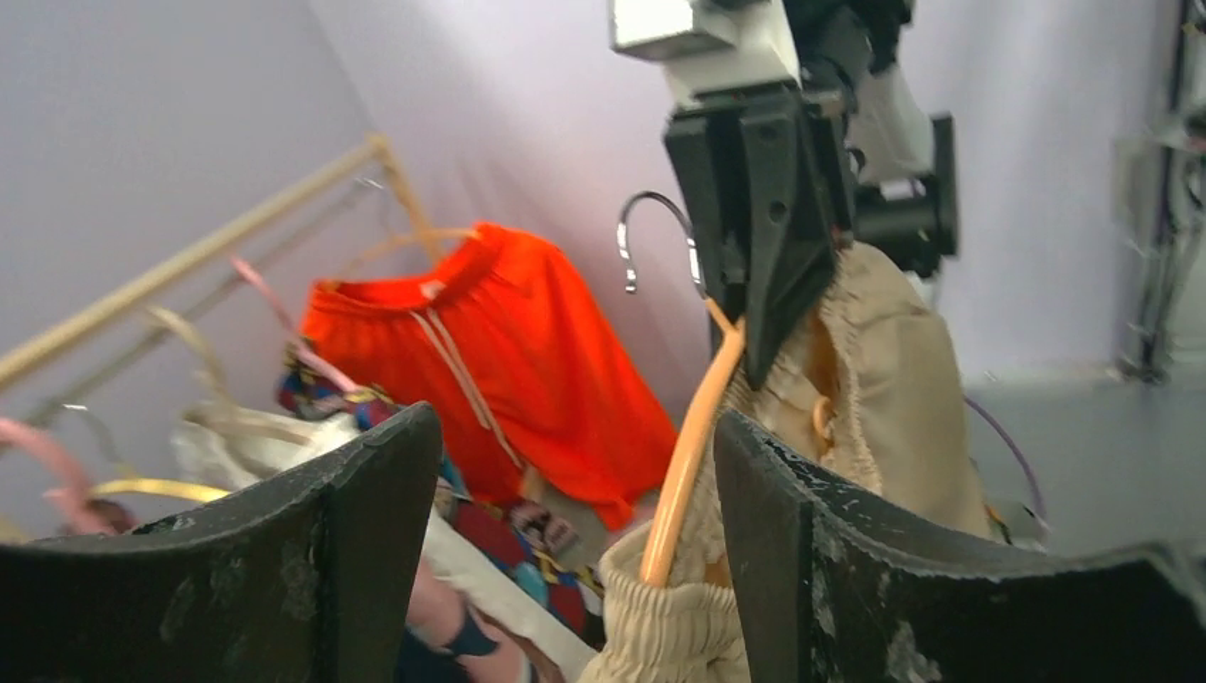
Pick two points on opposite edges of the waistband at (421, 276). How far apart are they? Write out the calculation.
Real size ≈ 26.2 cm
Edge pixels: (324, 311), (504, 247)
Apparent size = sqrt((504 - 324)^2 + (311 - 247)^2) = 191 px
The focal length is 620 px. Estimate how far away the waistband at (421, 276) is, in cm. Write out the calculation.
Depth = focal length * real size / apparent size = 620 * 26.2 / 191 = 85.0 cm
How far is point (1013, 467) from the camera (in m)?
0.742
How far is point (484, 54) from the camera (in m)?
0.875
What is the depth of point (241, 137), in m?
0.794
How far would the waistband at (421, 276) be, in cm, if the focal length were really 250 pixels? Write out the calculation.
Depth = focal length * real size / apparent size = 250 * 26.2 / 191 = 34.3 cm
